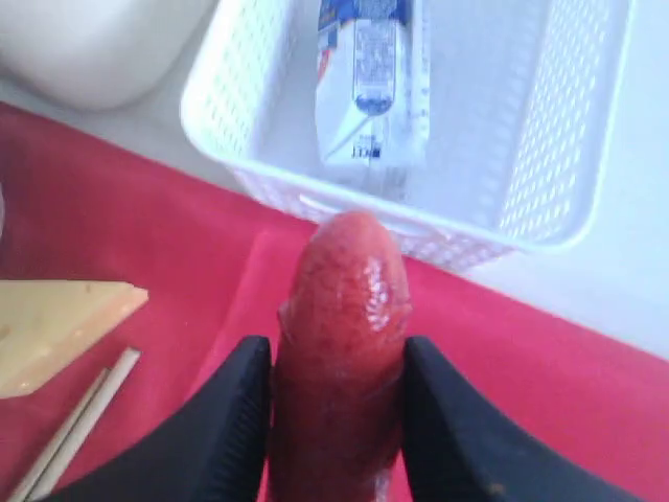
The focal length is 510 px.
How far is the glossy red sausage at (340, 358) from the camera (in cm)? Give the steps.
Real size ≈ 2.4 cm
Edges: (278, 354), (401, 363)
Size in the image = sqrt((401 - 278)^2 + (363 - 354)^2) = 123 px
Depth = focal length * real size / size in the image = 510 * 2.4 / 123 = 10.0 cm
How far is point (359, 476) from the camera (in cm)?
10.0
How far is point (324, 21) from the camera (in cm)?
23.3
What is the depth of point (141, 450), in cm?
7.2
